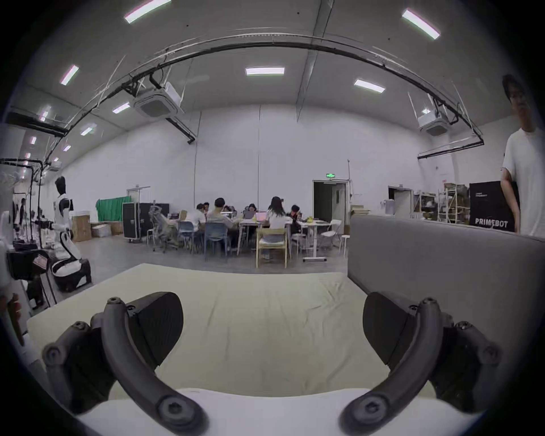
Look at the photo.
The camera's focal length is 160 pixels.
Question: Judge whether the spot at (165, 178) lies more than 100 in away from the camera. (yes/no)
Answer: yes

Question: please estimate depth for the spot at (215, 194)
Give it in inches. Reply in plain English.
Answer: The camera sees the spot at (215, 194) at a depth of 237.0 in.

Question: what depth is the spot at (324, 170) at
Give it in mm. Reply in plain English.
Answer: The z-distance from the camera to the spot at (324, 170) is 6045 mm.

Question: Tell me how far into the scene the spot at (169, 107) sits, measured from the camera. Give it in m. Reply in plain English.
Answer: In camera coordinates, the spot at (169, 107) has a depth of 2.553 m.

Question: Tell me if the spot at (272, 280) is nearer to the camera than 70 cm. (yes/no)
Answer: no

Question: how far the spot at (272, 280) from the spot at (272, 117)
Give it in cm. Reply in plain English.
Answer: The segment joining the spot at (272, 280) and the spot at (272, 117) has a length of 657.2 cm.

